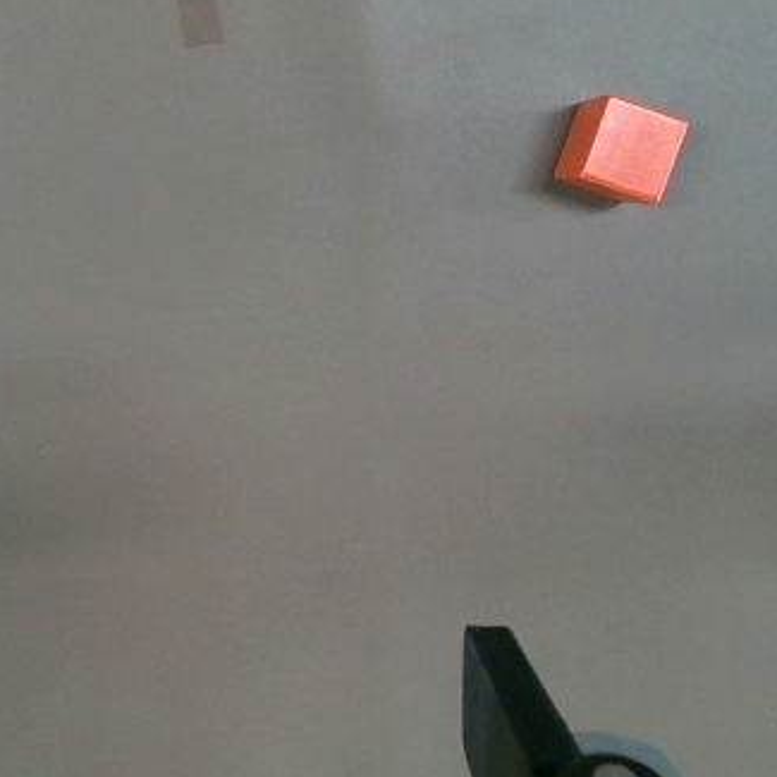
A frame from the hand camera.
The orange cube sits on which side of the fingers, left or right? Right
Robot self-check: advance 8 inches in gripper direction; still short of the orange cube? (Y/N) Y
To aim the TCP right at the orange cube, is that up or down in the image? Up
